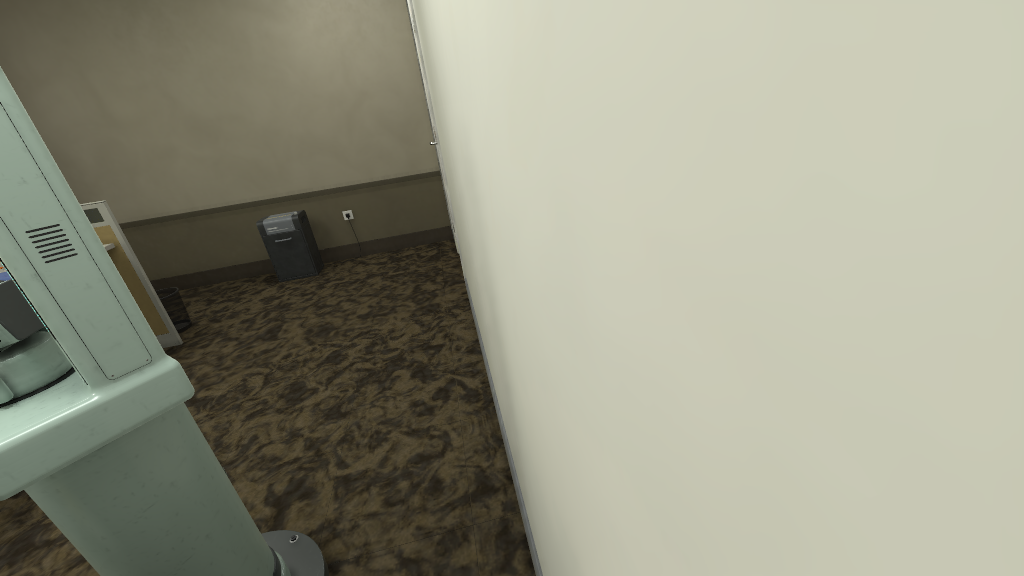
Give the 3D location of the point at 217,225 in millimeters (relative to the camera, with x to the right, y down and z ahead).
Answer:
(-2664, -565, 3761)

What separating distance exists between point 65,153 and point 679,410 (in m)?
4.98

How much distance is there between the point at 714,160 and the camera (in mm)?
94

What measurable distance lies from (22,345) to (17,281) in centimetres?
22.9

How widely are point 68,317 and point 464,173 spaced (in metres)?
0.72

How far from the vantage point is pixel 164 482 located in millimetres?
865

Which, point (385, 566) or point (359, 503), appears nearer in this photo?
point (385, 566)

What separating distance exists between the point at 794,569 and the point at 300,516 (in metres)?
1.75

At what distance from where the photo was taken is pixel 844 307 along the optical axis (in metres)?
0.07

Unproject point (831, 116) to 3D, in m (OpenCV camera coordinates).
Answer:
(0.050, -0.027, 0.065)

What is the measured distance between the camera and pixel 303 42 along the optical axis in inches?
132.30

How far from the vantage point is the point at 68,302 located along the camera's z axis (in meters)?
0.66

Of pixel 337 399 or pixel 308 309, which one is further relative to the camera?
pixel 308 309

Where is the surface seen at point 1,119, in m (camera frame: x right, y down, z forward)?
(-0.714, -0.236, 0.582)

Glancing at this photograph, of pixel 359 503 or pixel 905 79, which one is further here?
pixel 359 503

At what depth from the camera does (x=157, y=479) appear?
85.4 cm

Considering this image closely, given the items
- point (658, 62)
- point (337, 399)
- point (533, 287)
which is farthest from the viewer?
point (337, 399)

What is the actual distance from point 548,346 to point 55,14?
15.523 ft

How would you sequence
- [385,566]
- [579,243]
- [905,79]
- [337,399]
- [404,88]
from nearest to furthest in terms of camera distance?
[905,79], [579,243], [385,566], [337,399], [404,88]

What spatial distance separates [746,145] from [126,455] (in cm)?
113.1

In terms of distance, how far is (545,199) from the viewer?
0.25 meters

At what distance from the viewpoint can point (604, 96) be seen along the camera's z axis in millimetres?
144

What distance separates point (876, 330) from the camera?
0.213ft
